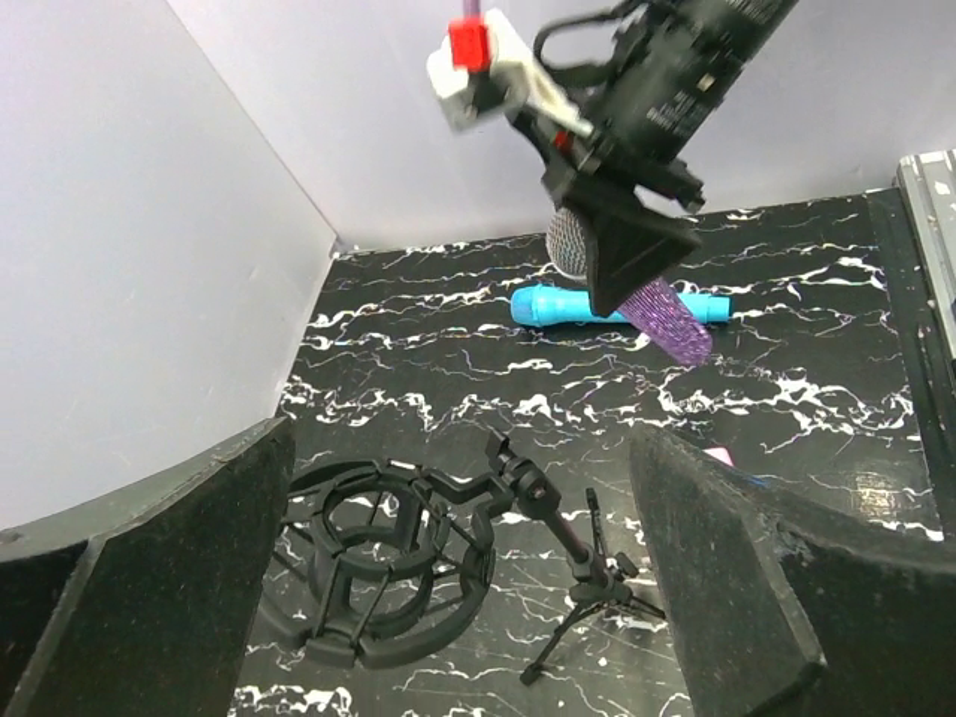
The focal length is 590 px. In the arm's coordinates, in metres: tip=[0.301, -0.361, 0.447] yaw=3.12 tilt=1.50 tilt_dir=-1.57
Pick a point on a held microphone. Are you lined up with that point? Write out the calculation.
Held microphone: at (665, 323)
Where the gripper would land if lowered vertically: (643, 672)
Error right in the image ≈ 0.068 m
Error up in the image ≈ 0.186 m
Image right, in the arm's axes = (cos(yaw), sin(yaw)) = (cos(3.12), sin(3.12)) = (-1.000, 0.022)
Image up, in the arm's axes = (-sin(yaw), cos(yaw)) = (-0.022, -1.000)
Move = error right * image right + error up * image up = 0.068 * (-1.000, 0.022) + 0.186 * (-0.022, -1.000) = (-0.072, -0.185) m
Goal = tip + move = (0.301, -0.361) + (-0.072, -0.185) = (0.229, -0.546) m
Length of the move = sqrt((-0.072)^2 + (-0.185)^2) = 0.199 m
Lined up (within 0.02 m)? 0.199 >= 0.02, so no
